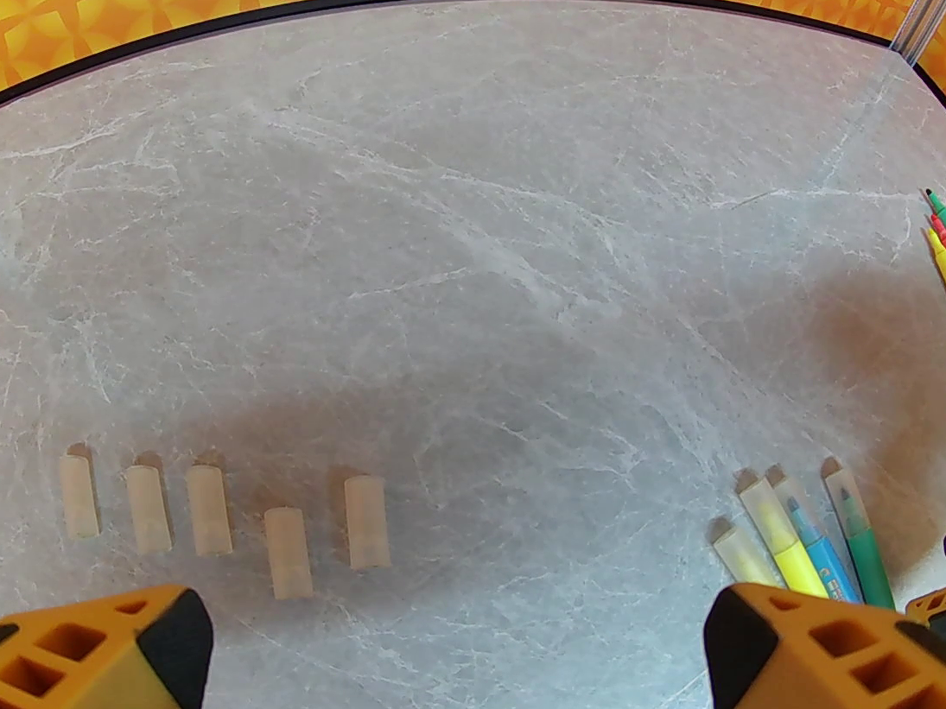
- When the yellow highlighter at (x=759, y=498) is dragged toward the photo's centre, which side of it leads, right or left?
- Left
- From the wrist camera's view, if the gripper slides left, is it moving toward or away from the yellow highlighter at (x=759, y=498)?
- Away from
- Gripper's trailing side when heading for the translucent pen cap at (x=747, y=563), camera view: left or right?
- Left
